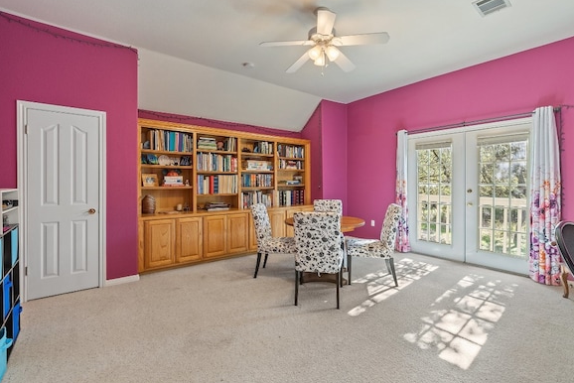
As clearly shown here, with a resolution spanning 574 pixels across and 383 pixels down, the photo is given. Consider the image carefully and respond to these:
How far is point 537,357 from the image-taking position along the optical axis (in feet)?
6.29

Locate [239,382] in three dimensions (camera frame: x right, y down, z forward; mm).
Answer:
(-283, 1154, 1751)

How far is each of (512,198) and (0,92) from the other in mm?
5883

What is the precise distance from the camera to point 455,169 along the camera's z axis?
417cm

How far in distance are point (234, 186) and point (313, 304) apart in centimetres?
260

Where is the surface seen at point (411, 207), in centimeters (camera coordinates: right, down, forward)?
(210, 27, 474)

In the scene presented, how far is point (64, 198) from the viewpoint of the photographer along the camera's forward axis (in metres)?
3.13

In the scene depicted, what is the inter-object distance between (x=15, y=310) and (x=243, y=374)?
1878 mm

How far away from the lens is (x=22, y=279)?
116 inches

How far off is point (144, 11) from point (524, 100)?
4.43 metres

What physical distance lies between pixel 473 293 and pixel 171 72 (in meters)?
4.56

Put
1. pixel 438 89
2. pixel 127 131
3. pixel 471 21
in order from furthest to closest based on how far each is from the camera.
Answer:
pixel 438 89 → pixel 127 131 → pixel 471 21

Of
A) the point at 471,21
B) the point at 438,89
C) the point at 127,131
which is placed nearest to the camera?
the point at 471,21

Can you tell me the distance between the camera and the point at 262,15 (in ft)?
9.01

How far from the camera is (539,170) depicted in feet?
10.8

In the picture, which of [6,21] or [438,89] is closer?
[6,21]

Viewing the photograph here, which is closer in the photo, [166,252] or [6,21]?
[6,21]

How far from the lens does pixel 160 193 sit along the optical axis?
4.40 metres

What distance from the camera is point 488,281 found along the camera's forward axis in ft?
11.1

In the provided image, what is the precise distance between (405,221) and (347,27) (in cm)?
315

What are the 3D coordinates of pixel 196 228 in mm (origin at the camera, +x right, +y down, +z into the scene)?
(-1326, 541, 4222)

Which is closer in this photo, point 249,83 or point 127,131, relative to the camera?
point 127,131

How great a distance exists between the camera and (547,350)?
199 cm
